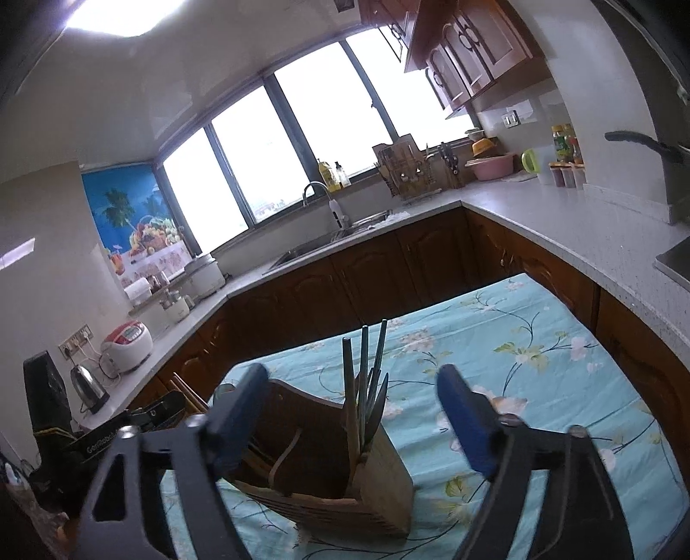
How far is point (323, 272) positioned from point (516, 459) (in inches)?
55.77

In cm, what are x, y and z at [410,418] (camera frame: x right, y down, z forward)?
(7.8, 16.1, 31.3)

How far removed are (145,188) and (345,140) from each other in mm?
1841

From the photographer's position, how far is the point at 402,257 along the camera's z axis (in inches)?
53.53

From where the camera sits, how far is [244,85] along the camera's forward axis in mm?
1625

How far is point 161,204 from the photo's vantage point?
1.894 meters

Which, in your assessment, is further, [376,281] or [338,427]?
[376,281]

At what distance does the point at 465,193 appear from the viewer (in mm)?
1186

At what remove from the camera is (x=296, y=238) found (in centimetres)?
206.7

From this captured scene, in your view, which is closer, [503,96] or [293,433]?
[293,433]

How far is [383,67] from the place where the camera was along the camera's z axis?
1526 mm

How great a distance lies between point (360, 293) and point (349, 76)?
174.5cm

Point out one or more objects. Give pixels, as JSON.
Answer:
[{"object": "holder", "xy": [345, 474]}]

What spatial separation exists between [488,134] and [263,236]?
6.354 ft

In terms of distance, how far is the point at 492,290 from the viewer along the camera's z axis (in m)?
0.478

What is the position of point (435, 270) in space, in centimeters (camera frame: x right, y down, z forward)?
(45.2, -12.8, 135.7)

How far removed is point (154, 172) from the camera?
6.056 feet

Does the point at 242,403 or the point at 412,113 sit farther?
the point at 412,113
